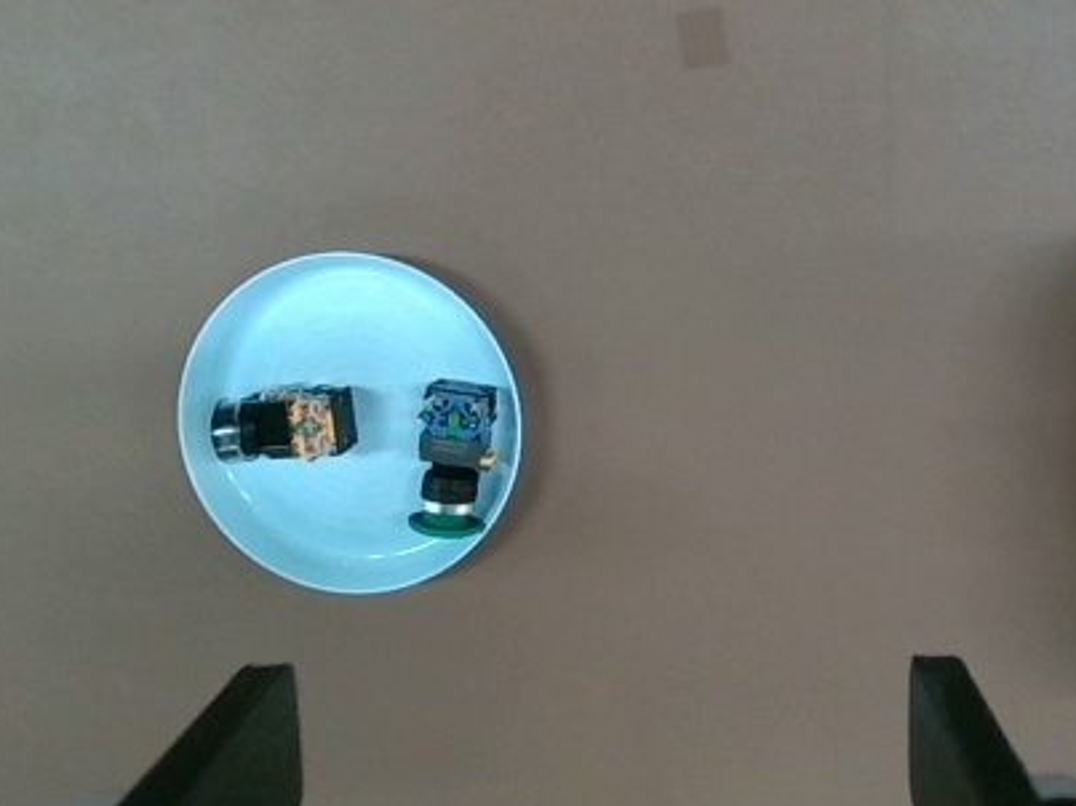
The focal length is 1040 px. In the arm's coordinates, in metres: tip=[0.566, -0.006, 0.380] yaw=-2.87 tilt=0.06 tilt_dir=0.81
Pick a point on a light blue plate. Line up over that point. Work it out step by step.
Light blue plate: at (375, 324)
Where the gripper would land: (696, 319)
Error right in the image ≈ -0.172 m
Error up in the image ≈ 0.000 m
Image right, in the arm's axes = (cos(yaw), sin(yaw)) = (cos(-2.87), sin(-2.87)) = (-0.963, -0.268)
Image up, in the arm's axes = (-sin(yaw), cos(yaw)) = (0.268, -0.963)
Move = error right × image right + error up × image up = -0.172 × (-0.963, -0.268) + 0.000 × (0.268, -0.963) = (0.166, 0.046) m
Target = tip + move = (0.566, -0.006) + (0.166, 0.046) = (0.732, 0.040) m
Distance to move = √(0.166² + 0.046²) = 0.172 m
Already lined up (within 0.02 m)? 0.172 ≥ 0.02, so no
